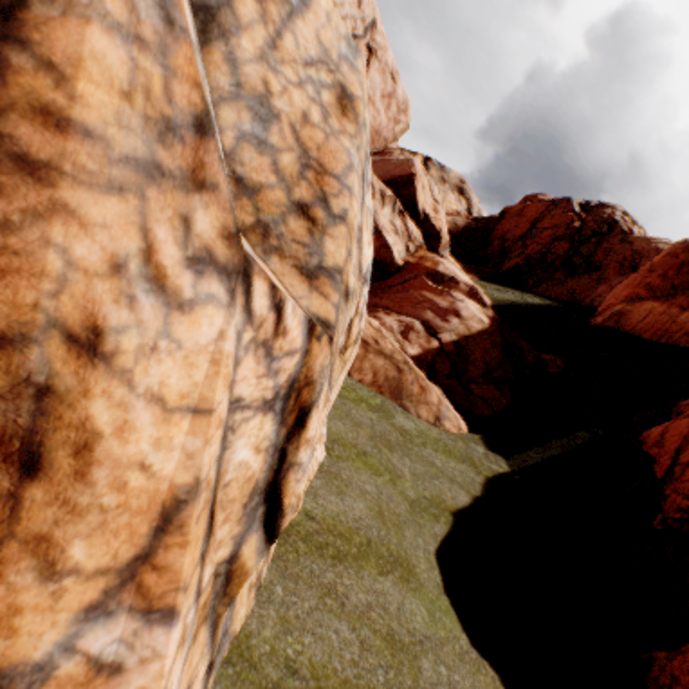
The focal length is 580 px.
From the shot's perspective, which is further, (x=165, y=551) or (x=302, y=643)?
(x=302, y=643)

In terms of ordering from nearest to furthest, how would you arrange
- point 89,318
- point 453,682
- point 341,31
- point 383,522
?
point 89,318, point 341,31, point 453,682, point 383,522

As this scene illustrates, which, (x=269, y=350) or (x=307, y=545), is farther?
(x=307, y=545)

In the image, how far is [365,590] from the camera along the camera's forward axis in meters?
9.20

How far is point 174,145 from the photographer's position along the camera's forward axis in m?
3.85

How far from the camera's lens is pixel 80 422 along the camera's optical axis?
3530 mm

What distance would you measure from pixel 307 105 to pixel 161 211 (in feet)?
10.8

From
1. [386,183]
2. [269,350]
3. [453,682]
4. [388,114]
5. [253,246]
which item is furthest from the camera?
[388,114]

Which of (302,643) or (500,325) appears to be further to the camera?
(500,325)

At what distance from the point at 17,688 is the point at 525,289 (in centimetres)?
4624

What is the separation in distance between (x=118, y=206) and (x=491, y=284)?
4152 centimetres

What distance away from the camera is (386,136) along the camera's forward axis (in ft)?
257

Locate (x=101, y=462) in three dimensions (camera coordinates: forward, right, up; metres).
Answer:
(3.70, -1.57, -0.77)

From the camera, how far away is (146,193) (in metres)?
3.73

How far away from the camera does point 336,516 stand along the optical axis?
10.4 metres

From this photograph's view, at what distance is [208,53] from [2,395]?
12.9 ft

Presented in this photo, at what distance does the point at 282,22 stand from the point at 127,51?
3.44m

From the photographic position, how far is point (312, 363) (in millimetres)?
5910

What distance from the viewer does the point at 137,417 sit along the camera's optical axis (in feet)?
12.8

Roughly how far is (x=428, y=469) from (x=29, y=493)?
12190 mm

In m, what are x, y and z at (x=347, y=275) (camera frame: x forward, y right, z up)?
(6.69, 0.03, 0.78)

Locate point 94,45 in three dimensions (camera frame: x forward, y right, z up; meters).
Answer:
(3.33, -1.38, 1.64)

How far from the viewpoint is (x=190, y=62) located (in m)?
3.88
